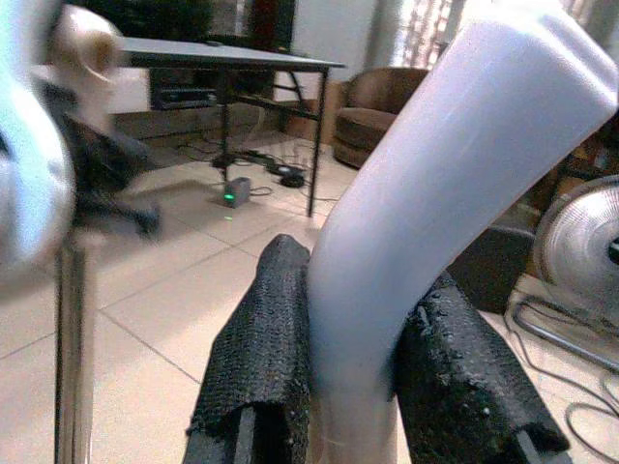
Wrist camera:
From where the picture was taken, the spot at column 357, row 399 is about 0.07 meters away.
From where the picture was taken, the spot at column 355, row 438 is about 0.08 meters away.
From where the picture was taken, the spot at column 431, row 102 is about 0.06 meters away.
